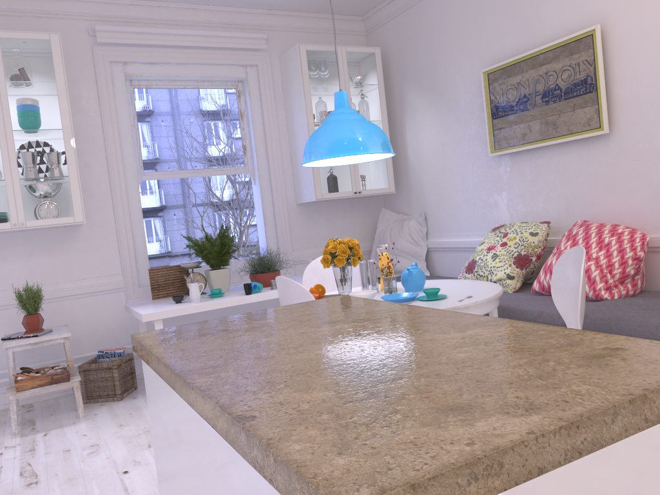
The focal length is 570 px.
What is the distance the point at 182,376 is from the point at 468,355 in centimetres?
50

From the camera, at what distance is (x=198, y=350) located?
123cm

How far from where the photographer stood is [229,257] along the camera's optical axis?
4189mm

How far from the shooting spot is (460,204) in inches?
182

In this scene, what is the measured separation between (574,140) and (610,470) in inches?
131

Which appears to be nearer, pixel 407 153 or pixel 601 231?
pixel 601 231

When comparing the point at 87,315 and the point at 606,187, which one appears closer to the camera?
the point at 606,187

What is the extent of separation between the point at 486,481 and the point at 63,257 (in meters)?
4.27

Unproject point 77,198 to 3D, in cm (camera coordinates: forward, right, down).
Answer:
(395, -174, -34)

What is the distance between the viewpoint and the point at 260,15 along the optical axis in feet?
16.3

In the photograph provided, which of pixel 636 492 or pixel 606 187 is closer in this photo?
pixel 636 492

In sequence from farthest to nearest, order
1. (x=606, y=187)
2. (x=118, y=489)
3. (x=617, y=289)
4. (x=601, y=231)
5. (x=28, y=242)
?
(x=28, y=242) > (x=606, y=187) > (x=601, y=231) > (x=617, y=289) > (x=118, y=489)

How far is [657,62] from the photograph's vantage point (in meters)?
3.10

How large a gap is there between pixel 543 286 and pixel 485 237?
724 millimetres

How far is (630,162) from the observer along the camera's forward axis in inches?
130

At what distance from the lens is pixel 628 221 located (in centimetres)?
336

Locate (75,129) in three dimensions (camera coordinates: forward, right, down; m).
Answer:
(4.31, -1.92, -0.89)

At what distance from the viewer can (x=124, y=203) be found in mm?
4474

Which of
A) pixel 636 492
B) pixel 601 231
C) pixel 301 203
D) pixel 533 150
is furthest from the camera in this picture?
pixel 301 203

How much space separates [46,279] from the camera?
4.21 m

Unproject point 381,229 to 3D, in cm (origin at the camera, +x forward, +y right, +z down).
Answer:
(535, 48, -17)

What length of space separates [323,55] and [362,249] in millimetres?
1798

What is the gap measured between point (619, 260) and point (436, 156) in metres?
2.05
